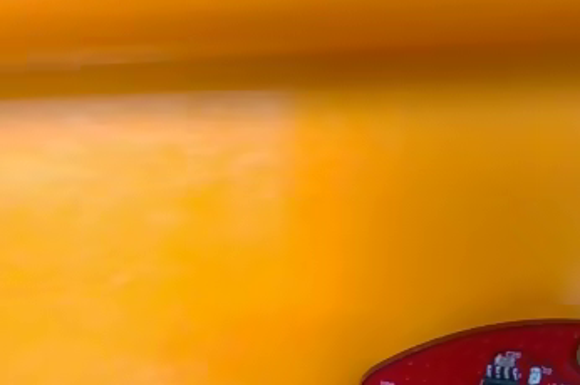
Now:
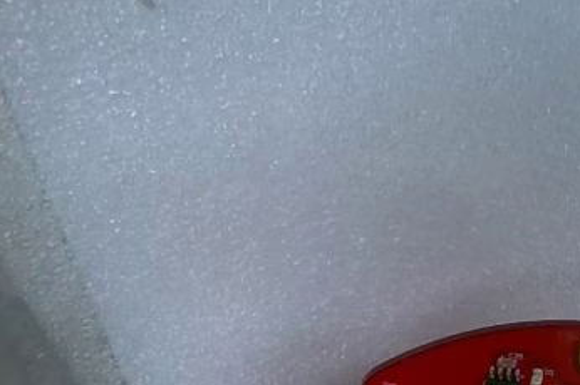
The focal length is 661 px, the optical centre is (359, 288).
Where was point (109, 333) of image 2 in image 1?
out of view
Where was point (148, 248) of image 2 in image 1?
out of view
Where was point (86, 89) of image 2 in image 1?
out of view
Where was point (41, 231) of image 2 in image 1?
out of view
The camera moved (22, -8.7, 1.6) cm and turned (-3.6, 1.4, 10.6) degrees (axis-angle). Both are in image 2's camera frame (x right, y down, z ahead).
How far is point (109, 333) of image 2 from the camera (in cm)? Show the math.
In image 1: out of view, so can't triangulate
Depth by eye ≈ 11.4 cm
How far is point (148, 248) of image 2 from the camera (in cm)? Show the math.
In image 1: out of view, so can't triangulate
Depth by eye ≈ 10.9 cm
